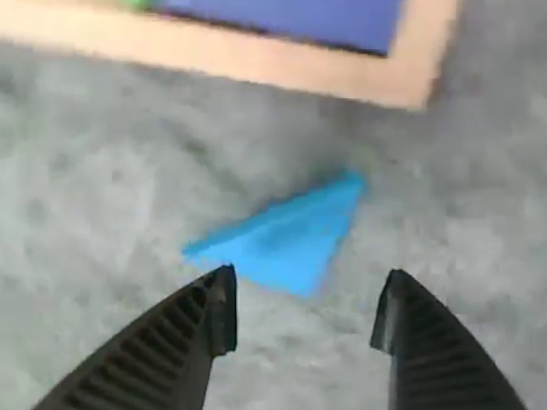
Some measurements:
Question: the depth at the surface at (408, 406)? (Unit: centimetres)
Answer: 8.7 centimetres

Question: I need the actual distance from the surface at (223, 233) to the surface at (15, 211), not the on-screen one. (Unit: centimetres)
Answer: 5.5 centimetres

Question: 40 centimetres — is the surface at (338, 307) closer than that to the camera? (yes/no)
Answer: yes

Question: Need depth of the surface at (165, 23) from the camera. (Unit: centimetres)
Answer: 11.8 centimetres

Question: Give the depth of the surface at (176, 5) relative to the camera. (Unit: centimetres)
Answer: 11.5 centimetres

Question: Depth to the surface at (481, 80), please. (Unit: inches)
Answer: 5.0 inches

